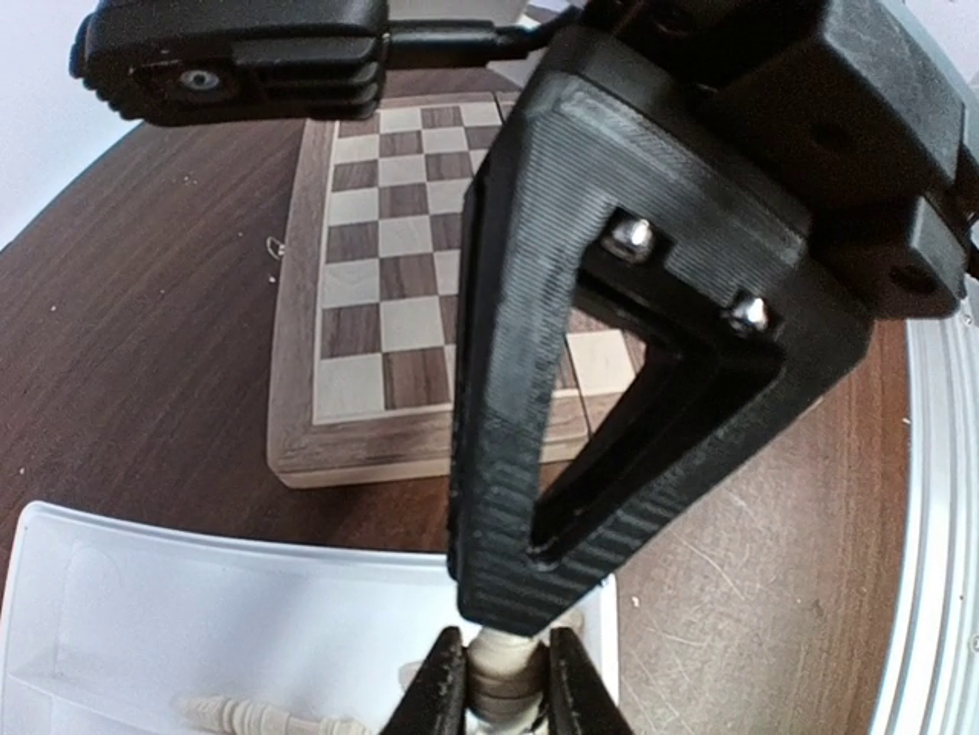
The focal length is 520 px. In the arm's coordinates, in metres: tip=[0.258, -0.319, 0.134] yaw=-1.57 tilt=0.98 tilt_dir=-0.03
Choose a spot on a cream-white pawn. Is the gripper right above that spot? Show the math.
Cream-white pawn: at (222, 715)
Spot straight below the gripper: (509, 650)
Gap right in the image: about -0.111 m
Gap up in the image: about -0.038 m
Image right, in the arm's axes = (cos(yaw), sin(yaw)) = (cos(-1.57), sin(-1.57)) = (0.001, -1.000)
Image up, in the arm's axes = (-sin(yaw), cos(yaw)) = (1.000, 0.001)
Move = gap right * image right + gap up * image up = -0.111 * (0.001, -1.000) + (-0.038) * (1.000, 0.001) = (-0.038, 0.111) m
Goal = tip + move = (0.258, -0.319) + (-0.038, 0.111) = (0.220, -0.208) m
Distance to move = sqrt((-0.038)^2 + 0.111^2) = 0.117 m
Lined up (within 0.02 m)? 0.117 >= 0.02, so no
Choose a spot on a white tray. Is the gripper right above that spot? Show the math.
White tray: at (127, 619)
Spot straight below the gripper: (509, 650)
Gap right in the image: about -0.174 m
Gap up in the image: about -0.007 m (as if seen from straight overhead; perspective puts the point's pixel above the landing spot)
Image right, in the arm's axes = (cos(yaw), sin(yaw)) = (cos(-1.57), sin(-1.57)) = (0.001, -1.000)
Image up, in the arm's axes = (-sin(yaw), cos(yaw)) = (1.000, 0.001)
Move = gap right * image right + gap up * image up = -0.174 * (0.001, -1.000) + (-0.007) * (1.000, 0.001) = (-0.007, 0.174) m
Goal = tip + move = (0.258, -0.319) + (-0.007, 0.174) = (0.251, -0.145) m
Distance to move = sqrt((-0.007)^2 + 0.174^2) = 0.174 m
Lined up (within 0.02 m)? 0.174 >= 0.02, so no
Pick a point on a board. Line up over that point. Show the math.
Board: at (369, 284)
Spot straight below the gripper: (509, 650)
Gap right in the image: about -0.069 m
Gap up in the image: about 0.174 m
Image right, in the arm's axes = (cos(yaw), sin(yaw)) = (cos(-1.57), sin(-1.57)) = (0.001, -1.000)
Image up, in the arm's axes = (-sin(yaw), cos(yaw)) = (1.000, 0.001)
Move = gap right * image right + gap up * image up = -0.069 * (0.001, -1.000) + 0.174 * (1.000, 0.001) = (0.174, 0.069) m
Goal = tip + move = (0.258, -0.319) + (0.174, 0.069) = (0.432, -0.250) m
Distance to move = sqrt(0.174^2 + 0.069^2) = 0.187 m
Already lined up (within 0.02 m)? 0.187 >= 0.02, so no
